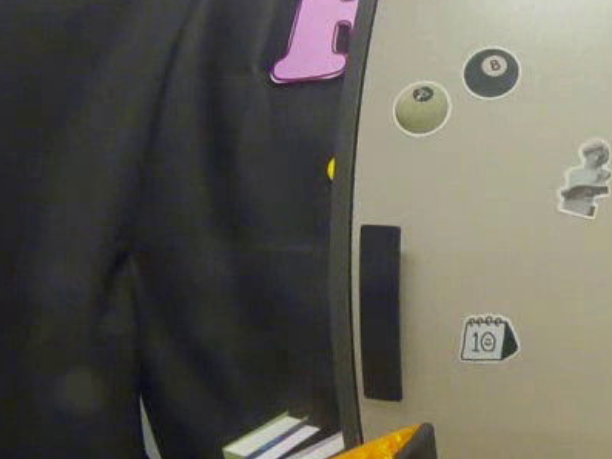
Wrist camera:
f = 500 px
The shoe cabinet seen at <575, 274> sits 318 mm from the camera.
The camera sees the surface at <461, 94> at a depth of 360 mm.
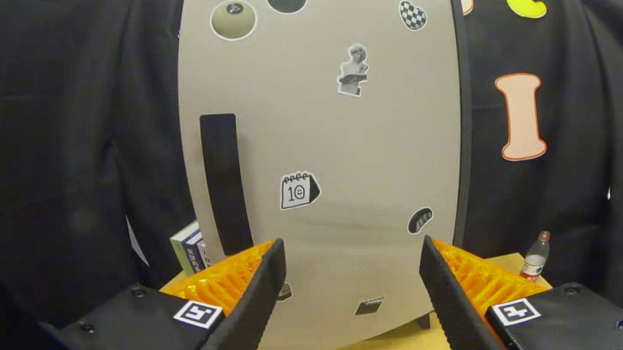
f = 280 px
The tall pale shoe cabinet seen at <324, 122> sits 272 mm from the camera.
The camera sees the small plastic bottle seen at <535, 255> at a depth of 523 mm.
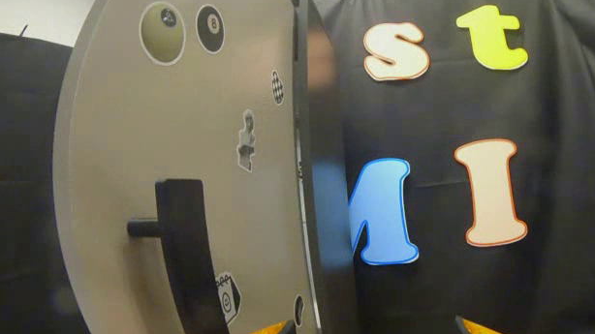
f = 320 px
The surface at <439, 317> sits 692 mm from the camera.
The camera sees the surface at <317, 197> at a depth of 449 mm.
